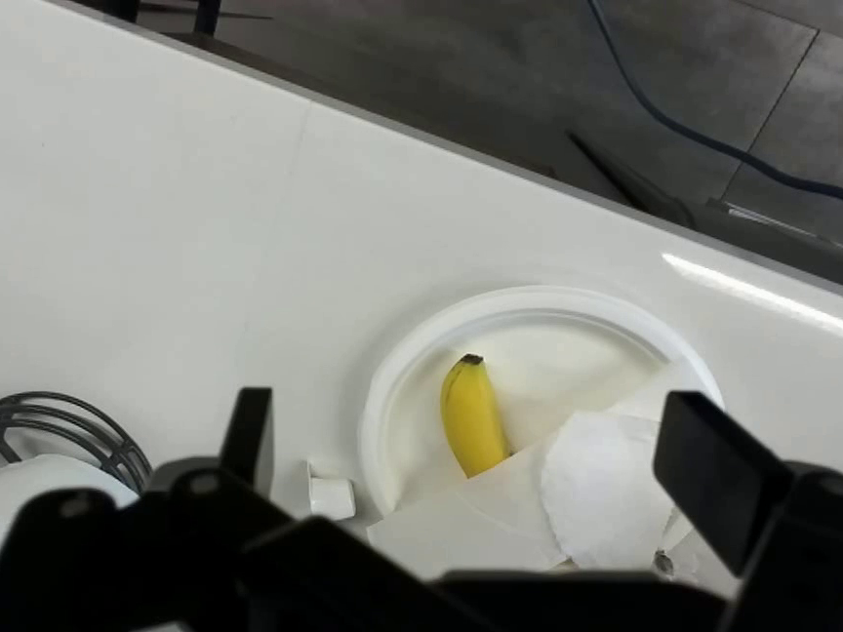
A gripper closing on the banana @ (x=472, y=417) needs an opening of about 3.5 centimeters.
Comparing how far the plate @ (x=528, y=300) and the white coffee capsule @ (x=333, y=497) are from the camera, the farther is the white coffee capsule.
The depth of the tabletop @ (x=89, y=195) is 46.6 centimeters.
